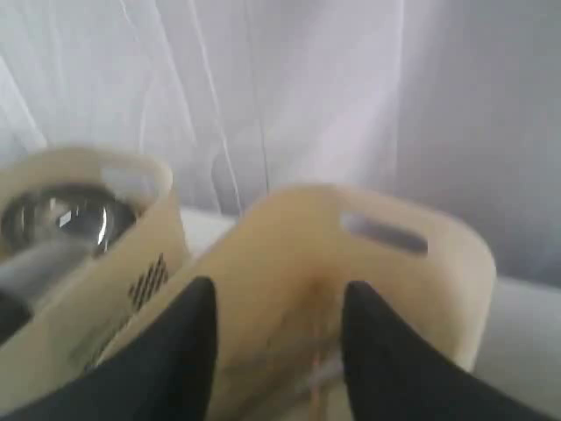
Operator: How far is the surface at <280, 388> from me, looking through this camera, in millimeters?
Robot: Roughly 372 mm.
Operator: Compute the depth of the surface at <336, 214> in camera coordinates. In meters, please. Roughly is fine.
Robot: Roughly 0.38 m.
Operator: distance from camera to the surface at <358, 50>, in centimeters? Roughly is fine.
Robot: Roughly 41 cm.
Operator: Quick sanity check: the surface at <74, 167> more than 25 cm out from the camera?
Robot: Yes.
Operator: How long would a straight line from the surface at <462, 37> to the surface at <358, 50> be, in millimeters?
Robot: Roughly 90 mm.
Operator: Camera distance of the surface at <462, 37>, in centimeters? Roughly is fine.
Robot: Roughly 37 cm.
